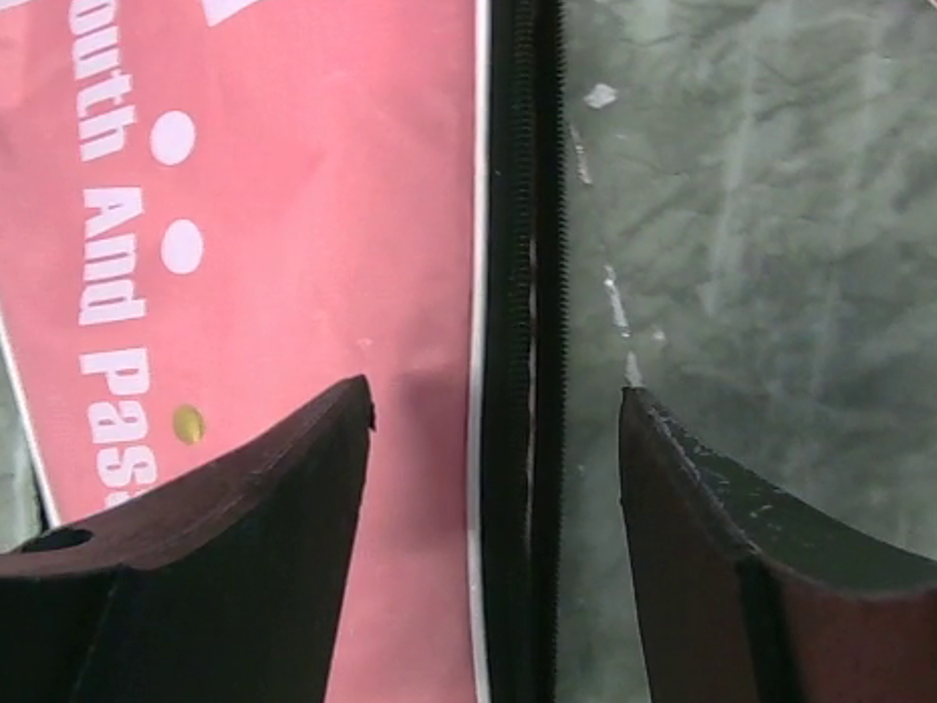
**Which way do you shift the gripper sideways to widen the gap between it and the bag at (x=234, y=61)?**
right

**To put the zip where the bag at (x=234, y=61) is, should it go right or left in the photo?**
left

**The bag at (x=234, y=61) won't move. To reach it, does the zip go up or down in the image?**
up

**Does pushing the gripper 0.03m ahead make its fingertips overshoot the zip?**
Yes.

